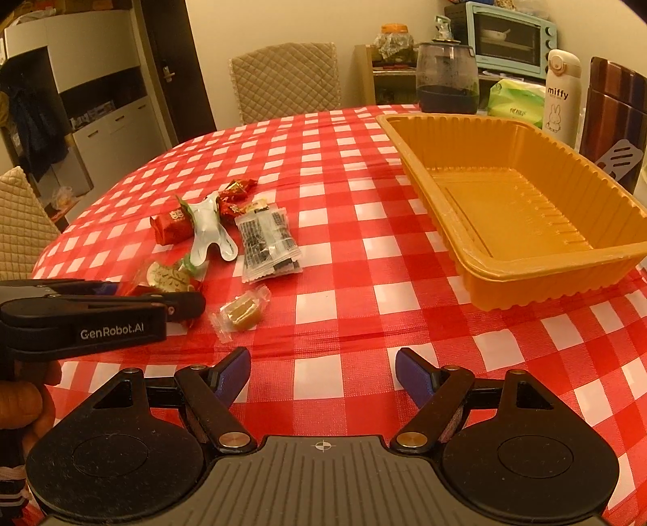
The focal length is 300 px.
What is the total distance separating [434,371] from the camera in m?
0.10

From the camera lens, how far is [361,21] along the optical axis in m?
0.97

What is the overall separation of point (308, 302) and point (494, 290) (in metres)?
0.12

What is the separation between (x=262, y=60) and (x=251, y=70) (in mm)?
59

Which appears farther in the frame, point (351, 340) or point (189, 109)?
point (189, 109)

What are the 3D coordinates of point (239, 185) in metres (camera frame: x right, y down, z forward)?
(-0.096, -0.109, 0.332)

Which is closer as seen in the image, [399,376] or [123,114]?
[399,376]

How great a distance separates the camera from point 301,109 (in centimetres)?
108.1

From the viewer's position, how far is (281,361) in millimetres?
176

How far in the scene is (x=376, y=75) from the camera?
85.4 cm

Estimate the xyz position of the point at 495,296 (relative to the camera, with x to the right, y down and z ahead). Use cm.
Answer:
(10.4, 1.0, 16.0)

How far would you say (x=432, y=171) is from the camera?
1.065ft

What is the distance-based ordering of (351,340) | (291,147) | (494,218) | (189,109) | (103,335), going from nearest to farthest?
(103,335) < (351,340) < (494,218) < (291,147) < (189,109)

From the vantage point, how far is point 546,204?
257mm

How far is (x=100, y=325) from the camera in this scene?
101 mm

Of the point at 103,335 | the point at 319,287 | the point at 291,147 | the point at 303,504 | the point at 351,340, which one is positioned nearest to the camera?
the point at 303,504

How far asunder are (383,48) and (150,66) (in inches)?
103.52

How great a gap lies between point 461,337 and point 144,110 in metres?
3.25

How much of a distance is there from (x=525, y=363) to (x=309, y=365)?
0.428 feet

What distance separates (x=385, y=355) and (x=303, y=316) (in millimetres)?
61

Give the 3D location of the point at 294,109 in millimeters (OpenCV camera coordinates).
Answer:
(-110, -684, 1080)

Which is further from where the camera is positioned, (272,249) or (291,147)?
(291,147)

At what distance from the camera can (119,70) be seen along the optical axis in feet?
5.84
